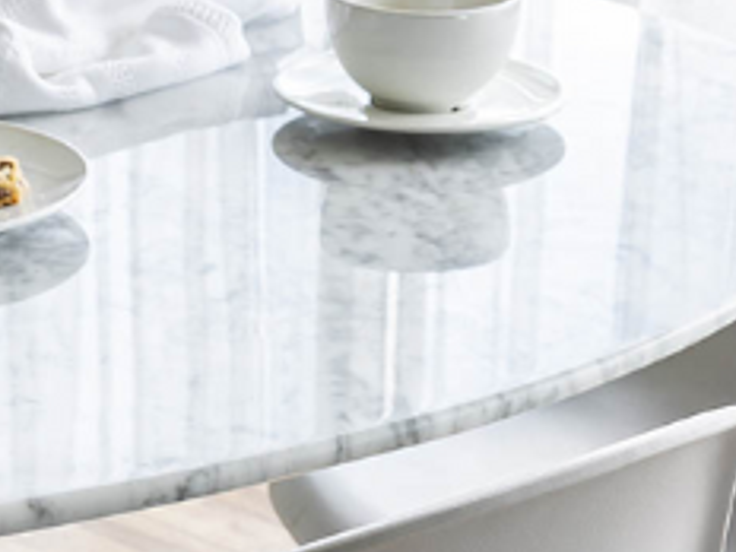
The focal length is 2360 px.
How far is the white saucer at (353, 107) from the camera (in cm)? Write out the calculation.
Opposite edges: (274, 87), (562, 104)
True span ≈ 17.7 cm
Span in pixels = √((562 − 274)² + (104 − 87)²) = 289 px
Distance from the camera = focal length × true span / span in pixels = 2360 × 17.7 / 289 = 144.5 cm
